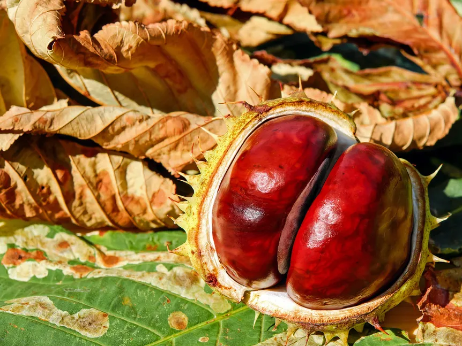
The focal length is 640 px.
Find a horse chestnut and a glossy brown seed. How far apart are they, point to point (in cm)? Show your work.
Horse chestnut: at (307, 218), depth ~ 12.0 cm
Glossy brown seed: at (267, 195), depth ~ 11.7 cm
Gap across the image ~ 0.8 cm
Depth gap = 12.0 - 11.7 = 0.3 cm
Total distance = sqrt(gap across the image**2 + depth gap**2) = sqrt(0.8**2 + 0.3**2) = 0.9 cm
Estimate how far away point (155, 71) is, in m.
0.15
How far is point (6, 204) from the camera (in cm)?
14.5
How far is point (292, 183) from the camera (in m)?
0.12
